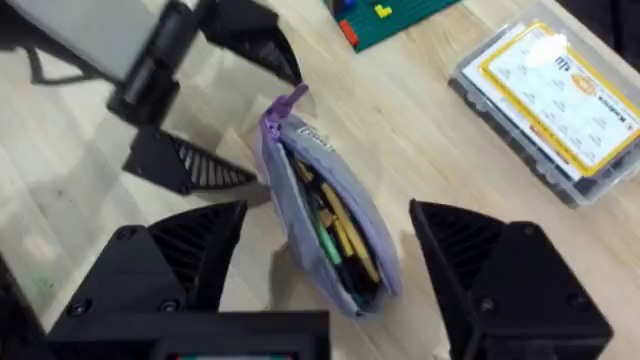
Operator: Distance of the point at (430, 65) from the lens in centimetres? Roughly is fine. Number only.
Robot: 44
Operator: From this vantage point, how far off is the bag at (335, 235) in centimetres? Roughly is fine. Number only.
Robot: 36
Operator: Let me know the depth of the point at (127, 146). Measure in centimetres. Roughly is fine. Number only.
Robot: 43
